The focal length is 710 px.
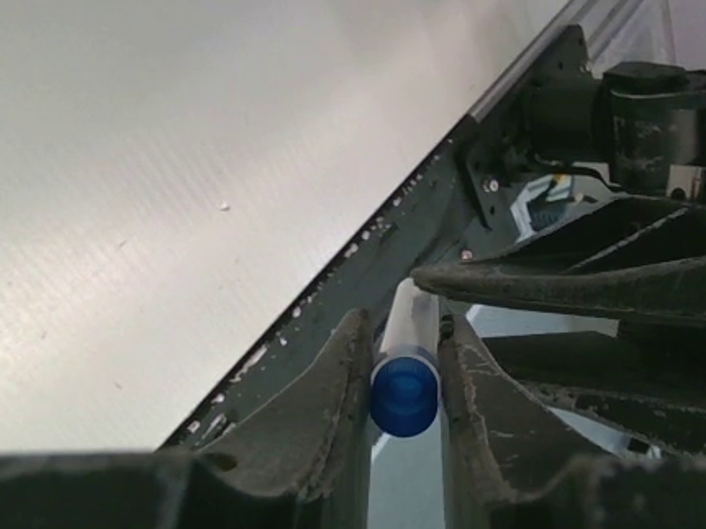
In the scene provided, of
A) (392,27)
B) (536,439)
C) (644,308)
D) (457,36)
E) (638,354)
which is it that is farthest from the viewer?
(457,36)

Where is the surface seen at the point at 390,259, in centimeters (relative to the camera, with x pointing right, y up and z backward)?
(2.5, 0.3, -45.0)

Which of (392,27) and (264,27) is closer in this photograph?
(264,27)

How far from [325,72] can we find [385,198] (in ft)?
0.301

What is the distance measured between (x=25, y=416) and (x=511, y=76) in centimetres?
39.1

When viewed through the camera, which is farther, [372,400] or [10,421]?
[10,421]

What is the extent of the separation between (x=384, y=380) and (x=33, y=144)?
221 millimetres

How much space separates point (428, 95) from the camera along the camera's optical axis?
457 millimetres

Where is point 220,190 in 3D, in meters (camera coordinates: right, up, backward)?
(-0.064, 0.036, -0.350)

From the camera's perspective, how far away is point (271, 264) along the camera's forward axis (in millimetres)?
381

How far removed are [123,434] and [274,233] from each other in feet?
0.402

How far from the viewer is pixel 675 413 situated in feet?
0.537

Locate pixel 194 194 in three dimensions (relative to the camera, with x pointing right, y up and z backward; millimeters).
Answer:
(-74, 34, -341)

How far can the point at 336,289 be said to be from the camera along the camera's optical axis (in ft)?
1.371

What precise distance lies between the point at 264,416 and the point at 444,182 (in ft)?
1.321

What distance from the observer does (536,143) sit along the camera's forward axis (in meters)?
0.520

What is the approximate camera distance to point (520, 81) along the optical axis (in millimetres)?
519

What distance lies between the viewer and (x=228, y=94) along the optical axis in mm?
345

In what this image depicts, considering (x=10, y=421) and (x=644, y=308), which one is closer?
(x=644, y=308)

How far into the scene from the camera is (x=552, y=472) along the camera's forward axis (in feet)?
0.225

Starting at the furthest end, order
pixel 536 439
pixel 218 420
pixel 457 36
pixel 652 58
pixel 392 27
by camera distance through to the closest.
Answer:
pixel 652 58, pixel 457 36, pixel 392 27, pixel 218 420, pixel 536 439

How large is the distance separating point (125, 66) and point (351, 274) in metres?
0.178

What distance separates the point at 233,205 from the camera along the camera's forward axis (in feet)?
1.172
